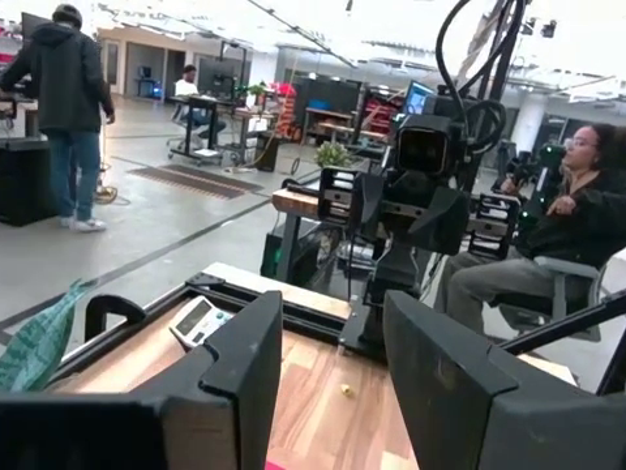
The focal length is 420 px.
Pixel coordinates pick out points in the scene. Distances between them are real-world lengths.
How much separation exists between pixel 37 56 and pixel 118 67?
345.0cm

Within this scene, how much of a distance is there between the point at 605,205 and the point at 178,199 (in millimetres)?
3860

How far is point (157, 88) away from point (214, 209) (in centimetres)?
275.2

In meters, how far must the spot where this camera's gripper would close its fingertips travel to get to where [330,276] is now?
2.79

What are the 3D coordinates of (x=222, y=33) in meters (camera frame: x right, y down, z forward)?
(-1.216, -2.690, 5.601)

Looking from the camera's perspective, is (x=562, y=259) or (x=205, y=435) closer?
(x=205, y=435)

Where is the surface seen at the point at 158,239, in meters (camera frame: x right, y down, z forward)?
(-1.253, 0.037, 3.379)

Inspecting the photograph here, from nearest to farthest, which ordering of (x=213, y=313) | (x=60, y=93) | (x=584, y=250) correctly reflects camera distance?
(x=213, y=313) → (x=584, y=250) → (x=60, y=93)

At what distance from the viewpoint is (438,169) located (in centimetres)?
40.8

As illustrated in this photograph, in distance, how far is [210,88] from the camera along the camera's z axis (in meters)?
5.75

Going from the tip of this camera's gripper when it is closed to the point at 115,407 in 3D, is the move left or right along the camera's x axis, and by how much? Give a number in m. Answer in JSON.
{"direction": "left", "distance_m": 0.023}

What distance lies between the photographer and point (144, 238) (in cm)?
335.7

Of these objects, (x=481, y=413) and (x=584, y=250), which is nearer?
(x=481, y=413)

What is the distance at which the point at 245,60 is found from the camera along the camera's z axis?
18.752 feet

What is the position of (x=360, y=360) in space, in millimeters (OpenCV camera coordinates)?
(82, 218, 732)

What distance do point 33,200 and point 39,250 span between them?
590 millimetres

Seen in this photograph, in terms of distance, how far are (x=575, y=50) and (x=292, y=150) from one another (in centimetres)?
353.6

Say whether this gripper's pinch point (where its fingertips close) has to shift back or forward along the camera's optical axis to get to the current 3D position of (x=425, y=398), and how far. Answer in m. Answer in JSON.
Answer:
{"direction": "back", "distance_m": 0.029}

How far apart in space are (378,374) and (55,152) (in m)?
3.20

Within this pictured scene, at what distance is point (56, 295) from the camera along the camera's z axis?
2.35m

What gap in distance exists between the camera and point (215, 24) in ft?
18.29

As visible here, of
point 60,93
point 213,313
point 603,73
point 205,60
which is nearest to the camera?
point 213,313

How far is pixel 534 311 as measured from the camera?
1.91 meters

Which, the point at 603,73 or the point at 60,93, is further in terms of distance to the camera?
the point at 603,73

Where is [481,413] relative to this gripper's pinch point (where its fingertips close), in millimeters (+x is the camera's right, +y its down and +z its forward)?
(18, 6, -48)

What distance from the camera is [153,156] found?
5841mm

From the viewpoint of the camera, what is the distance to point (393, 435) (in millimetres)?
574
